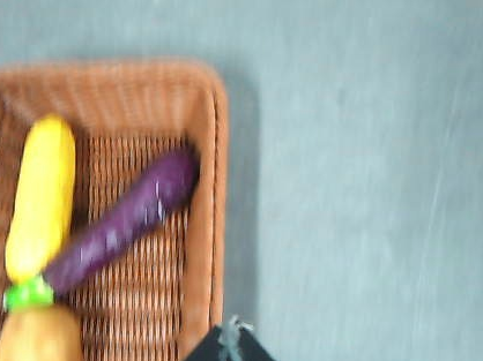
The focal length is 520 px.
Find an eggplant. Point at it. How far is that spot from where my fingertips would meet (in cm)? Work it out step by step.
Where the fingertips would meet: pixel (234, 337), depth: about 13.4 cm
Eggplant: pixel (164, 187), depth: about 38.1 cm
Ahead = object depth - fingertip depth = 38.1 - 13.4 = 24.7 cm
Right of the fingertips: about -5.1 cm
Down from the fingertips: about -6.3 cm
Straight-line distance = sqrt(ahead^2 + right^2 + down^2) = sqrt(24.7^2 + (-5.1)^2 + (-6.3)^2) = 26.0 cm
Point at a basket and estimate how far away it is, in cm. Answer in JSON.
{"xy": [149, 307], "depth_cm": 40.9}
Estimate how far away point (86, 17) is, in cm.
47.8
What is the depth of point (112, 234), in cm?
37.1
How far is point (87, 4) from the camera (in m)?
0.482
